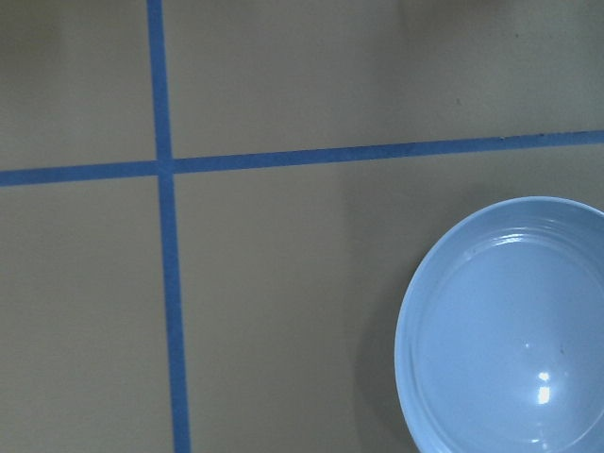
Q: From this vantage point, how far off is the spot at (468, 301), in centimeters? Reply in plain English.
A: From the viewpoint of this photo, the spot at (468, 301) is 29.6 centimeters away.
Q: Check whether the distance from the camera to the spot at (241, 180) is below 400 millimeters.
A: Yes
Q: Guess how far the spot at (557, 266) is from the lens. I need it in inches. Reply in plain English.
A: The camera sees the spot at (557, 266) at a depth of 12.0 inches.
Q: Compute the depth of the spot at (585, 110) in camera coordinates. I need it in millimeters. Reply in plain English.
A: The spot at (585, 110) has a depth from the camera of 326 millimeters.
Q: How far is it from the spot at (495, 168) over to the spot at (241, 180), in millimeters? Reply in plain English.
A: Going straight from the spot at (495, 168) to the spot at (241, 180) covers 180 millimeters.
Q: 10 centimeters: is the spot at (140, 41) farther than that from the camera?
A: Yes
